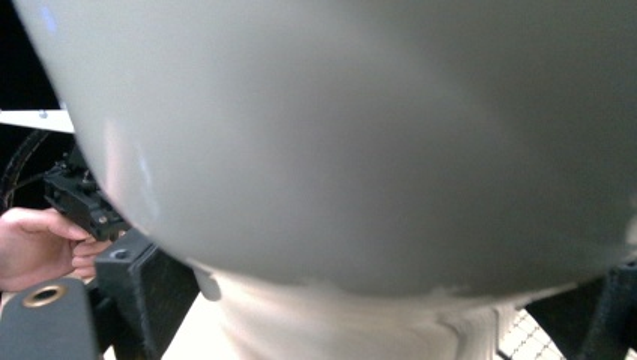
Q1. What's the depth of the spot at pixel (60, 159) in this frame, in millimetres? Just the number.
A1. 290

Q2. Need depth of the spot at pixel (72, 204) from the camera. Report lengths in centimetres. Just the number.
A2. 28.0

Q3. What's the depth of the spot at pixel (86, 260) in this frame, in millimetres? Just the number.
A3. 335

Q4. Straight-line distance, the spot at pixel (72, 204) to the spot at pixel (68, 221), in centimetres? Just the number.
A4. 3.6

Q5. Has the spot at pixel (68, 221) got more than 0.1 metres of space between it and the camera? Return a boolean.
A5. True

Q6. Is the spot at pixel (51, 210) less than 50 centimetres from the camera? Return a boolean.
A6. True

